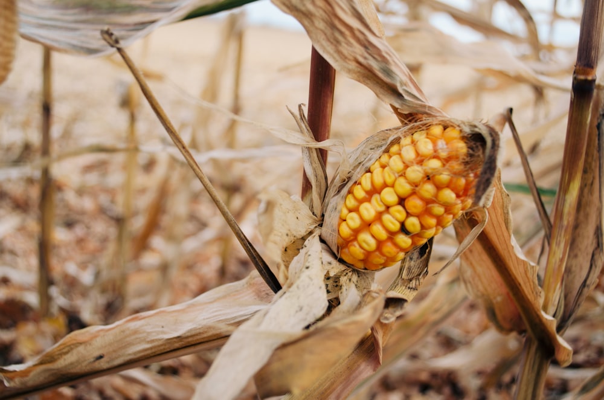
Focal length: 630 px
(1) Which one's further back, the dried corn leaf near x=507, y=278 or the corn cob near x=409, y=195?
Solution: the dried corn leaf
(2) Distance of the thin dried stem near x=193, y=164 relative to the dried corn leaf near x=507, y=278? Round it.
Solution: 18 centimetres
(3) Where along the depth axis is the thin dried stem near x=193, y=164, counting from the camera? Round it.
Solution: 30 centimetres
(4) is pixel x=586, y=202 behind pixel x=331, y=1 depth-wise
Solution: yes
